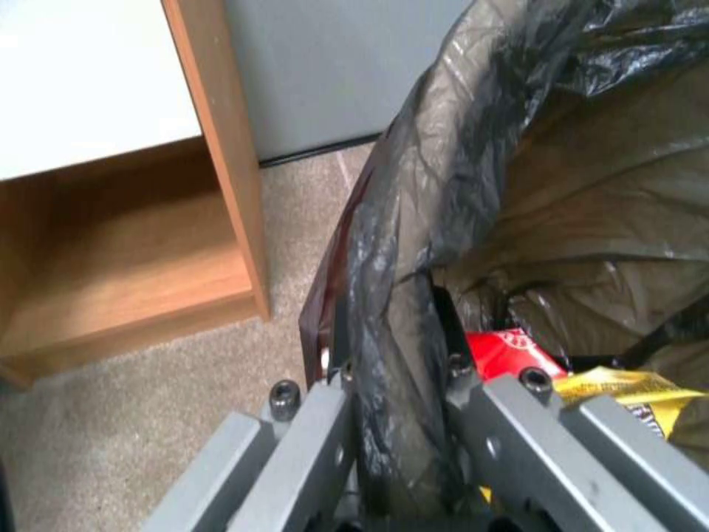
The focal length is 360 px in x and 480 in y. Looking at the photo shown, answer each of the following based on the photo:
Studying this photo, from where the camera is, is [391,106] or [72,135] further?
[391,106]

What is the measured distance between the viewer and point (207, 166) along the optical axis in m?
0.711

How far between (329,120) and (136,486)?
59.7cm

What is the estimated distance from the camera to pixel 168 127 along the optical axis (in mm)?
356

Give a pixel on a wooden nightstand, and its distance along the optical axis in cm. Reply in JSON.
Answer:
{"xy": [111, 281], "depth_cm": 57.7}

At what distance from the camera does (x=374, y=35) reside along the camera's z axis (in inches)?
27.13

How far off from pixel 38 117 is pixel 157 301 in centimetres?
27.3

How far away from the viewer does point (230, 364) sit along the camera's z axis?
0.573 meters

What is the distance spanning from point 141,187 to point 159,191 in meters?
0.044

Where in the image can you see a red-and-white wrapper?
[510,355]

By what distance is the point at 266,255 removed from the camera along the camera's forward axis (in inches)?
26.78

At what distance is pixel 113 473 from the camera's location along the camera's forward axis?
0.500 meters

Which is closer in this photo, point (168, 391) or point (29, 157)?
point (29, 157)

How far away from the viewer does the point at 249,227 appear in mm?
525

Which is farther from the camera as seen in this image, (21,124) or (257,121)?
(257,121)

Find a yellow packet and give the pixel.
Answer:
(628, 388)

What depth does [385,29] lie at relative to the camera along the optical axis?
685 mm

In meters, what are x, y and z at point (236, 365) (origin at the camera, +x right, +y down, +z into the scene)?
(-0.185, 0.113, 0.572)

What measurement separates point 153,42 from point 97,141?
104mm

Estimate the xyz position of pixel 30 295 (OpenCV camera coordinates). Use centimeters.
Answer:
(-51.2, 3.0, 57.0)
